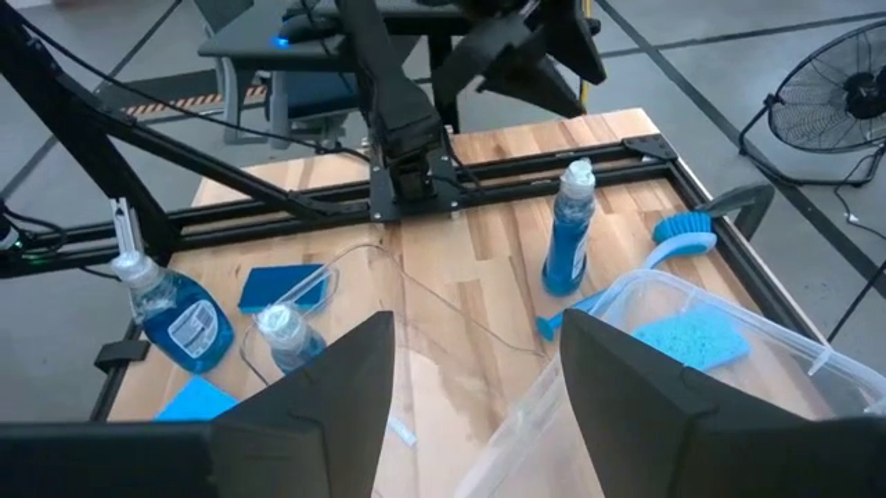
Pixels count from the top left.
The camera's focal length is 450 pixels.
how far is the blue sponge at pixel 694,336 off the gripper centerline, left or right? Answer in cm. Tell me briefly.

Something like 25.2 centimeters right.

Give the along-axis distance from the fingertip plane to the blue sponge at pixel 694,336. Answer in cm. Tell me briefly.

30.5 centimeters more.

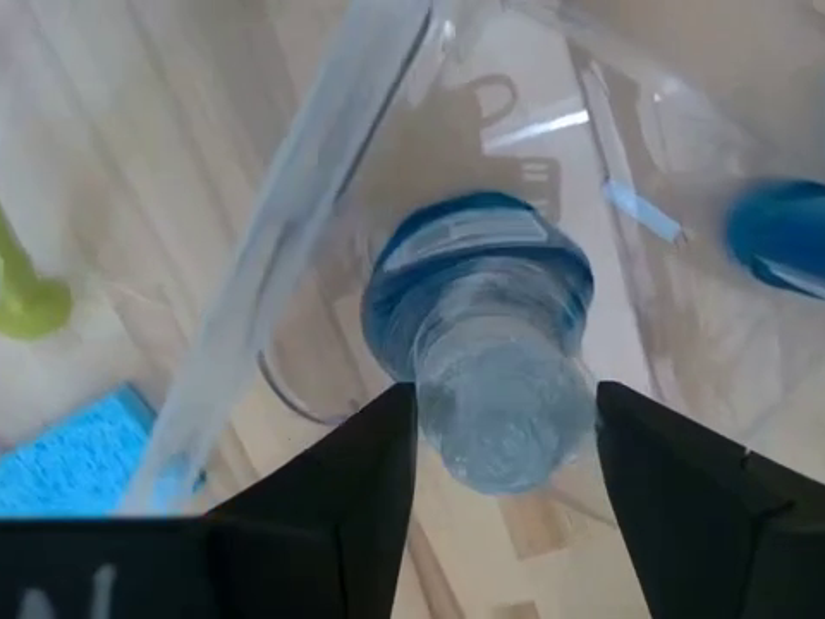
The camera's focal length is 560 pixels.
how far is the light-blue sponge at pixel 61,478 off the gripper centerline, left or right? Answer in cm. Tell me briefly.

Something like 20.7 centimeters left.

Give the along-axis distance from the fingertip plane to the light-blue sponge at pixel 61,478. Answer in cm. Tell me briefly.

13.0 centimeters more.

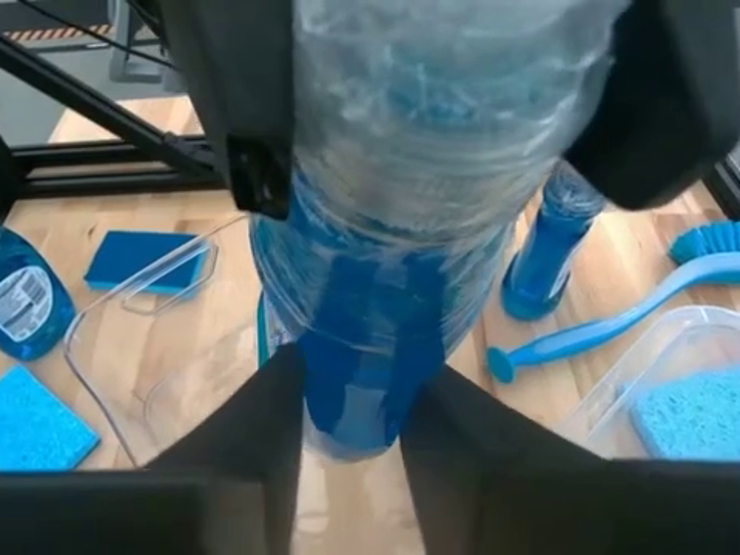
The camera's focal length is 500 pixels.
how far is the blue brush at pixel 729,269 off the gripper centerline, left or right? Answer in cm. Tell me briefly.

Something like 32.9 centimeters right.

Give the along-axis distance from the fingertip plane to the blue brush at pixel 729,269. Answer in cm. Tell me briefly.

27.8 centimeters more.

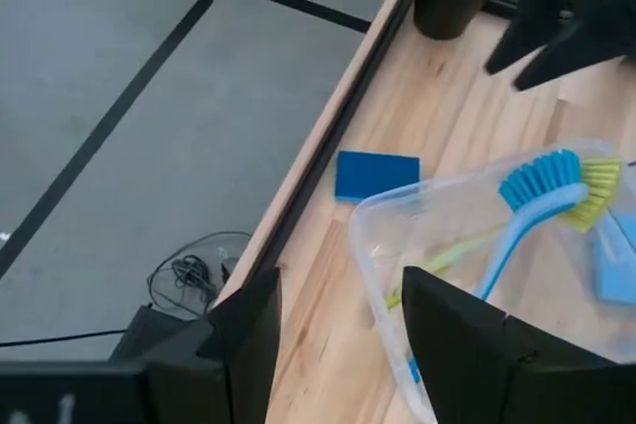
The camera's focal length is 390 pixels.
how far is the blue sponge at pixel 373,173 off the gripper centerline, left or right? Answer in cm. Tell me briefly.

Something like 7.0 centimeters right.

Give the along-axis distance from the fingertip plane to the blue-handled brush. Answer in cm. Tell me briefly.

21.3 centimeters more.

